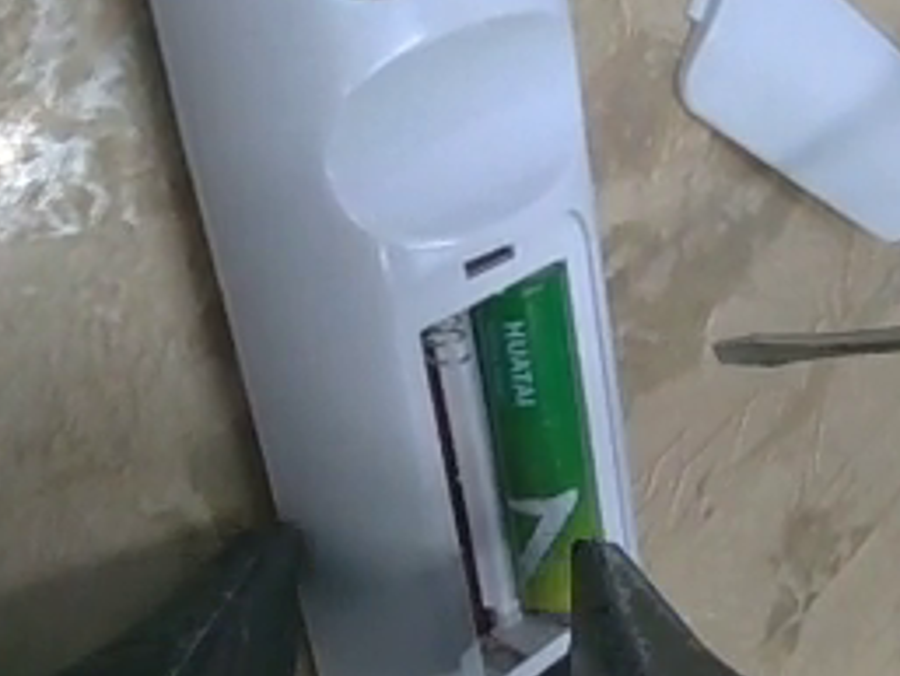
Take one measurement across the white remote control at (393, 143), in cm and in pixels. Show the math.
Actual size ≈ 4.1 cm
Opposite edges: (198, 191), (579, 99)
Size in the image = √((579 - 198)² + (191 - 99)²) = 392 px
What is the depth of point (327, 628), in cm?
15.4
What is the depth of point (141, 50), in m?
0.131
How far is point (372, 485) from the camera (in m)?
0.144
